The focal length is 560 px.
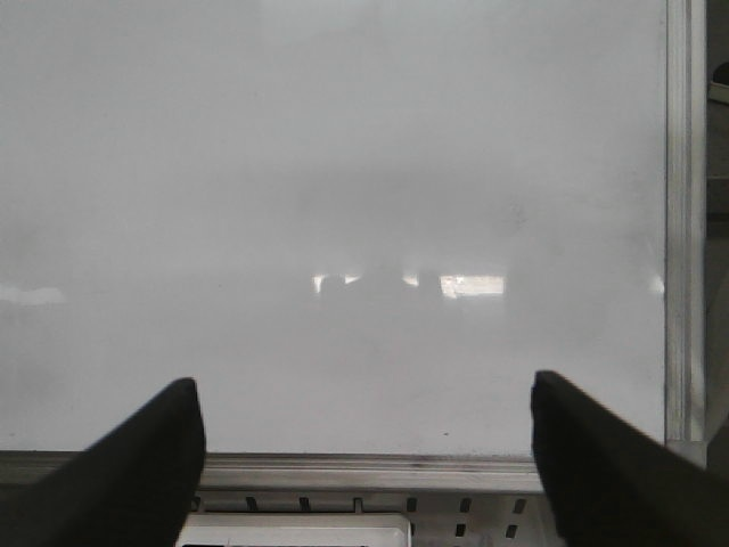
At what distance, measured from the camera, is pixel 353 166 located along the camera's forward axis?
0.300 metres

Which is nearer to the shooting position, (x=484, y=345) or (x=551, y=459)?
(x=551, y=459)

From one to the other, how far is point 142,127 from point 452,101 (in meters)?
0.166

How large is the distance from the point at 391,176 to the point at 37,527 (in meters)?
0.252

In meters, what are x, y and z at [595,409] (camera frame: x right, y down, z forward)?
(0.038, 0.025, 0.096)

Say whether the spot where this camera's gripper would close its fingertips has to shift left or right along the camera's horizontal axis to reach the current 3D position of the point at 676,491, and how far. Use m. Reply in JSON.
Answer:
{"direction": "right", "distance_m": 0.039}

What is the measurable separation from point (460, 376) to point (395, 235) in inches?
3.32

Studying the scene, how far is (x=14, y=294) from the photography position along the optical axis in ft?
1.008

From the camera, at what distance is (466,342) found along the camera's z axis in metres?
0.302

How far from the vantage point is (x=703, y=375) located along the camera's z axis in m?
0.292

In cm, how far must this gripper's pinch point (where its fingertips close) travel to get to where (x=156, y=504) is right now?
4.5

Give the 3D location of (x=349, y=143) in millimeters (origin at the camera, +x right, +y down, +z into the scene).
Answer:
(-11, -64, 300)

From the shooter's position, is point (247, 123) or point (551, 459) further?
point (247, 123)

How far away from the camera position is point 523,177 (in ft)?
0.976

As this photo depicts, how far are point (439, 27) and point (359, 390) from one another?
19.8cm

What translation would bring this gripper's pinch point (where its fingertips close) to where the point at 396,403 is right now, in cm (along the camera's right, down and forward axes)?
(1.4, 4.6, 18.7)

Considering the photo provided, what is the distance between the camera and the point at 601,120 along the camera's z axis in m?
0.295

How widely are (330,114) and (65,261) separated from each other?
0.165m

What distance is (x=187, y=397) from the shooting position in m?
0.101

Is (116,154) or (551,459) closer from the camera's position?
(551,459)

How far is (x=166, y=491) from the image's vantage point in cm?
9.2

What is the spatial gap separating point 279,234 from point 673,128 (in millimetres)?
214

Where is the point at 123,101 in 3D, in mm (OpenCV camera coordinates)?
(-132, -86, 301)

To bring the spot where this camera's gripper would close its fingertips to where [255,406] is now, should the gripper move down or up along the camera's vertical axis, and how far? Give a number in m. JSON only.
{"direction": "down", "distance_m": 0.047}

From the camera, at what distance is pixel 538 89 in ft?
0.968
